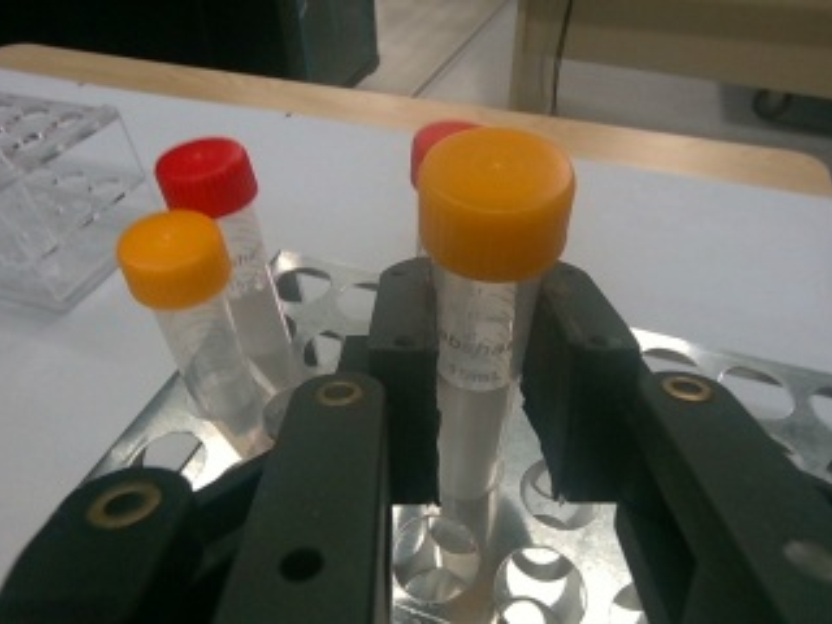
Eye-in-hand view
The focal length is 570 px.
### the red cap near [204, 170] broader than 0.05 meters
nope

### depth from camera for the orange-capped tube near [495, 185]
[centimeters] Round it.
7 centimeters

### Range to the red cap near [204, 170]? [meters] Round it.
0.12 meters

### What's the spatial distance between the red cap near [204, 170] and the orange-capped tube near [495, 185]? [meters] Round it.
0.08 meters

